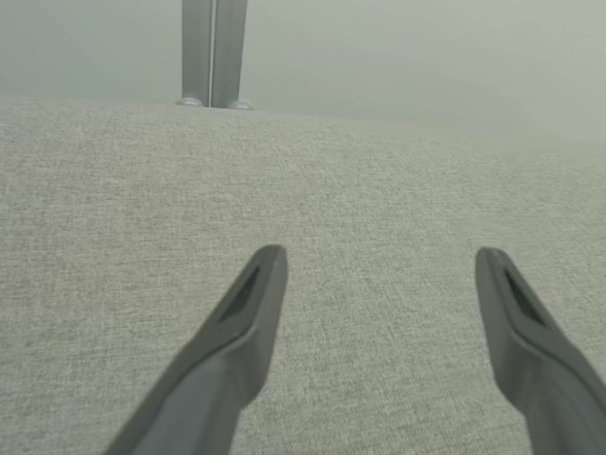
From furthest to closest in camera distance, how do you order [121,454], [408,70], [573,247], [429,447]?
[408,70] → [573,247] → [429,447] → [121,454]

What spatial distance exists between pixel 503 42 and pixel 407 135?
1.430 ft

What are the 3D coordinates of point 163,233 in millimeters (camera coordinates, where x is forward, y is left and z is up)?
(220, 61, -3)

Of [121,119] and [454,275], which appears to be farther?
[121,119]

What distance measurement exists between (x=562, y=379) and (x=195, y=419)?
2.15 inches

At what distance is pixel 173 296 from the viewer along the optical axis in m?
0.19

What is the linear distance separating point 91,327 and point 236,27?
0.52 meters

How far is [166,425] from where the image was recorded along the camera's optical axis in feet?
0.22

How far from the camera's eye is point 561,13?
0.68 metres

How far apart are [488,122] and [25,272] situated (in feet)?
2.44

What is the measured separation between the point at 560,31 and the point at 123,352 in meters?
0.79

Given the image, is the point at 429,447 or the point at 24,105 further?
the point at 24,105

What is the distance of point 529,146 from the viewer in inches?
15.64

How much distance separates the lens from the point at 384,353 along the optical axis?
181mm

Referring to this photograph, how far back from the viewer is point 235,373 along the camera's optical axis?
7.9 cm

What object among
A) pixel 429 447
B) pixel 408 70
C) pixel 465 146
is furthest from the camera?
pixel 408 70

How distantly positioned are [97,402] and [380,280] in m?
0.12

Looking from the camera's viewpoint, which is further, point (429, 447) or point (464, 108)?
point (464, 108)

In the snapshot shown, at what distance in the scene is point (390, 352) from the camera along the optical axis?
182 mm

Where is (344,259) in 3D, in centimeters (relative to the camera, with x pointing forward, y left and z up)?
(22.2, -2.0, -1.5)

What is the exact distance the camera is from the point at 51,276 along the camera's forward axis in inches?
7.52

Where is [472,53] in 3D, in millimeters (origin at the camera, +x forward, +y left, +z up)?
(691, -256, 263)

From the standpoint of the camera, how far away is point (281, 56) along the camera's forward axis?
64.1cm
